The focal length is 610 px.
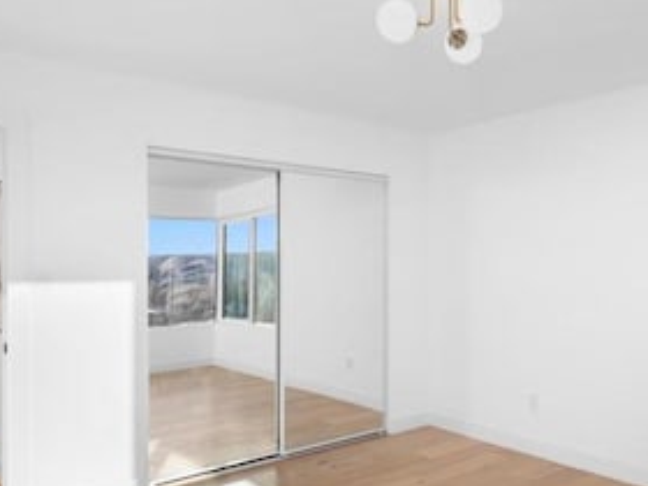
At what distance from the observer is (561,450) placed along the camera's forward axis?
3.89m

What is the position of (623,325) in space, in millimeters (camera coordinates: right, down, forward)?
(1915, 519, 3535)

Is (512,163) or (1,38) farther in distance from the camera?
(512,163)

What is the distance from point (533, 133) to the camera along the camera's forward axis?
4262 mm

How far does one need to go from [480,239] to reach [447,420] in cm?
154

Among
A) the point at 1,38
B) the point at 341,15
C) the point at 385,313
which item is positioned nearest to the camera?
the point at 341,15

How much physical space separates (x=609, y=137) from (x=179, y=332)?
410cm

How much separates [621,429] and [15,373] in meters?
3.51

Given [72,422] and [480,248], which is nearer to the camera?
[72,422]

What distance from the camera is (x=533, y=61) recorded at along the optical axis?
3.28 metres

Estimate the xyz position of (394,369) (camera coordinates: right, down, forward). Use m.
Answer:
(0.61, 1.05, 4.92)

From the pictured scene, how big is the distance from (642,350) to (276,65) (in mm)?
2756

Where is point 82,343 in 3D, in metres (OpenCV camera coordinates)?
(-1.30, 0.58, 3.72)

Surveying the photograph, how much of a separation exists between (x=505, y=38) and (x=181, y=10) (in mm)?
1513

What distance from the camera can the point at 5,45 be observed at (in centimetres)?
356

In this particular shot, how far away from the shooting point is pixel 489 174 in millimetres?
4618

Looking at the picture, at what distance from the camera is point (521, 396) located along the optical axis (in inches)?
167

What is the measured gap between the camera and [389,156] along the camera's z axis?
4988 millimetres

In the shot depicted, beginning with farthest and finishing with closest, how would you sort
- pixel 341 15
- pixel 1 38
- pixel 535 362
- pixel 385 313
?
pixel 385 313, pixel 535 362, pixel 1 38, pixel 341 15

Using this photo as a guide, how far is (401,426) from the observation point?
4.89 meters

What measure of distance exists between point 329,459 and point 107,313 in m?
1.77

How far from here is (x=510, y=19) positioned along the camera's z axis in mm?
2781

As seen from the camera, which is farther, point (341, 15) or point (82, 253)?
point (82, 253)
